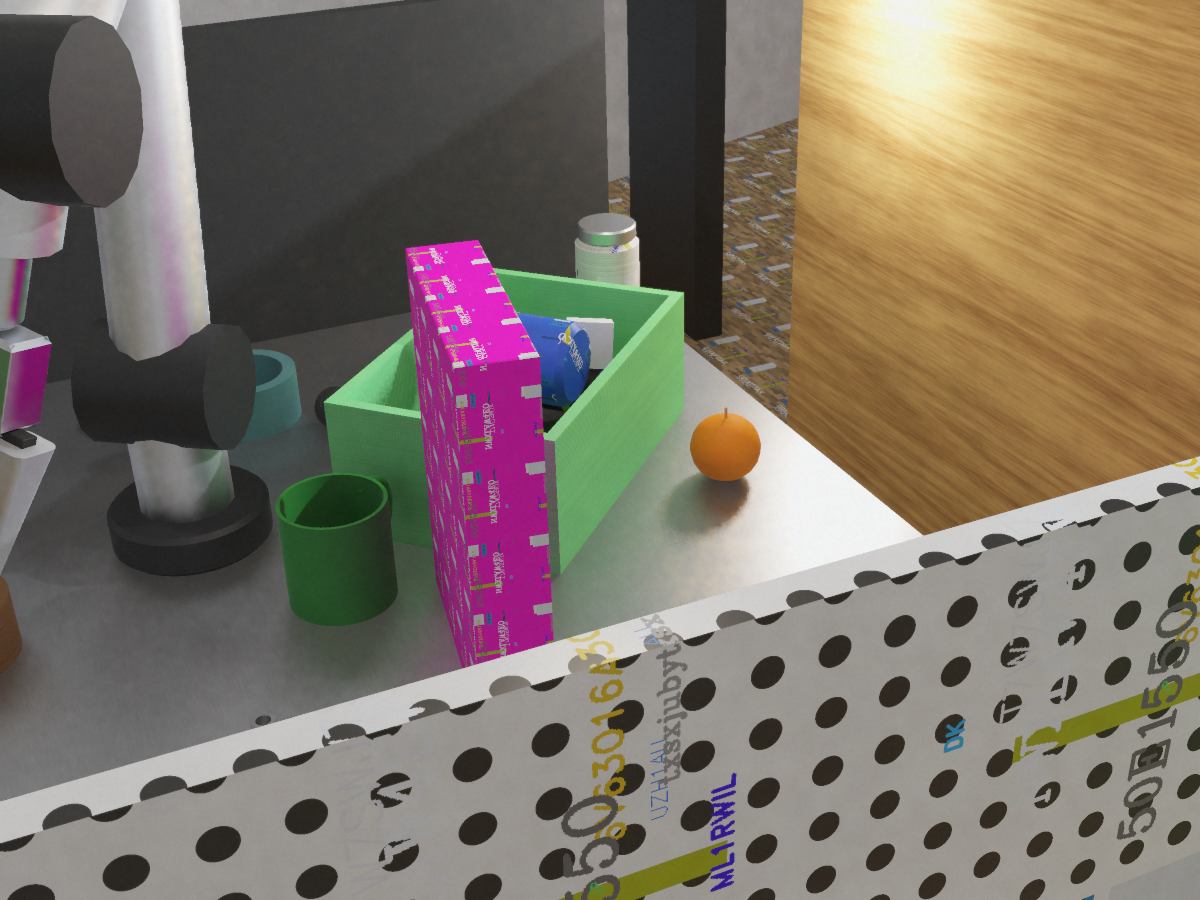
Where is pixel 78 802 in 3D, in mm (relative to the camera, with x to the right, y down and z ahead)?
(-167, 113, 481)

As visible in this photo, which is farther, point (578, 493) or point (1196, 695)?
point (578, 493)

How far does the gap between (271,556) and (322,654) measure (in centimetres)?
14.9

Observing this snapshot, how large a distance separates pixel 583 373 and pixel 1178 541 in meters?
0.705

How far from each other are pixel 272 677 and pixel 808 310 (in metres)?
0.977

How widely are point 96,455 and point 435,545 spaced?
415mm

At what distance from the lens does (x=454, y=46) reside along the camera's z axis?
1542mm

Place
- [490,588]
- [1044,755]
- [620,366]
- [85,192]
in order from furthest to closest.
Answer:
[620,366], [490,588], [85,192], [1044,755]

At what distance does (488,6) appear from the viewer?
1539 millimetres

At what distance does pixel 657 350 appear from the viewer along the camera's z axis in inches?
52.28

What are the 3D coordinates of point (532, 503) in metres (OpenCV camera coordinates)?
(-0.042, 0.033, 0.937)

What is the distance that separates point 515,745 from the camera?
537 millimetres

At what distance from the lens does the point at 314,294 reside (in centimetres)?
159.6

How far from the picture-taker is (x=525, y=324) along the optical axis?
1264mm

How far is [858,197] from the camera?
169.7cm

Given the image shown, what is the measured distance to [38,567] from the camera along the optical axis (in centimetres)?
121.8

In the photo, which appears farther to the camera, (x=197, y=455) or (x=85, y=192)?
(x=197, y=455)
